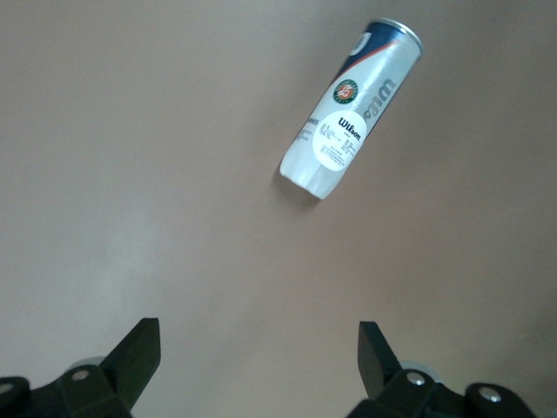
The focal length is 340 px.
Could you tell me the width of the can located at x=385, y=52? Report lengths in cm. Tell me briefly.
Side to side, the width of the can located at x=385, y=52 is about 6.9 cm.

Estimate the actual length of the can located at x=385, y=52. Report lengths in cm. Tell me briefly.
Judging from the image, the can located at x=385, y=52 is about 21.5 cm long.

